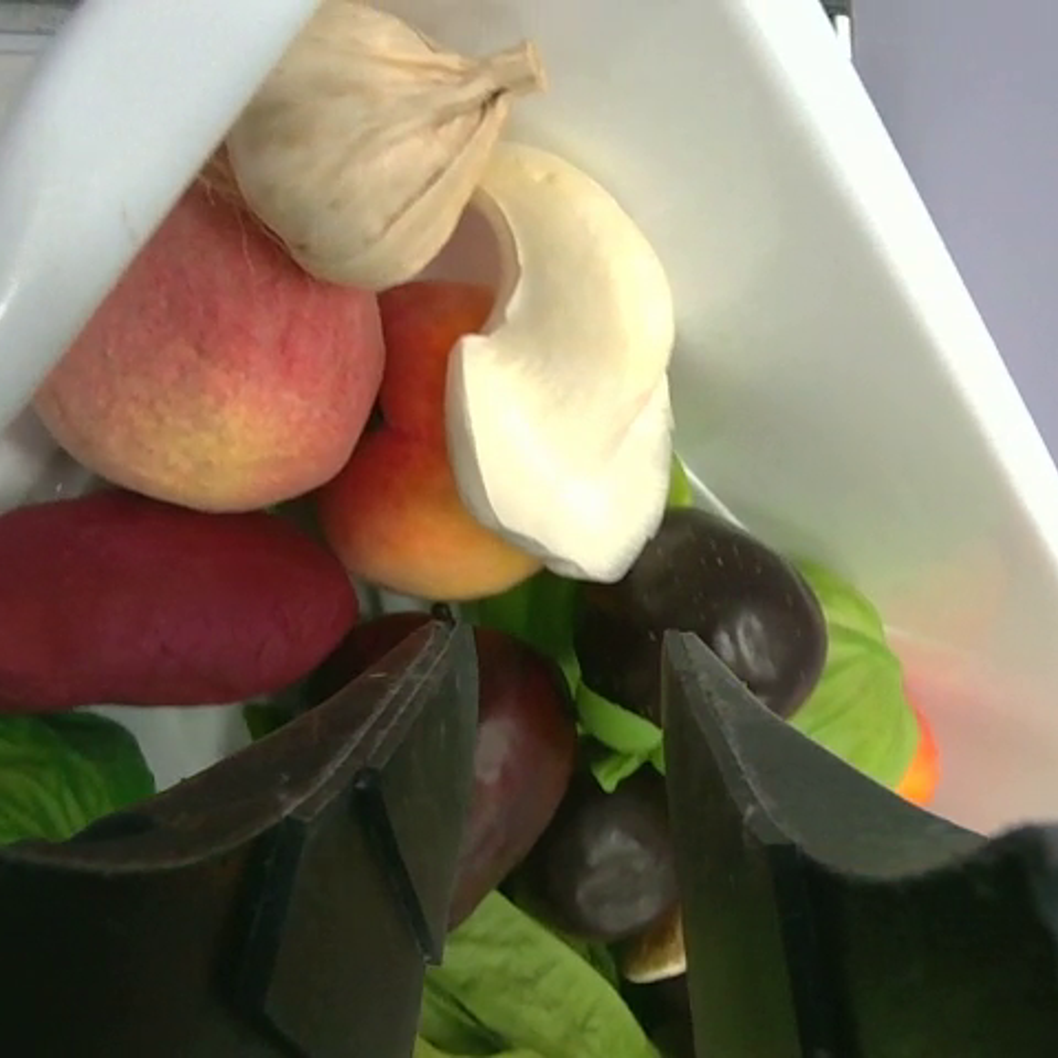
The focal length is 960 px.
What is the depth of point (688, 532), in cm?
23.7
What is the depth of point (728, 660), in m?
0.23
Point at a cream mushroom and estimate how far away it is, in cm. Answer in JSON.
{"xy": [558, 402], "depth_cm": 20.3}
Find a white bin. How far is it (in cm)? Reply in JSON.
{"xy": [792, 225], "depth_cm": 18.8}
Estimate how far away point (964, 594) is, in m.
0.31
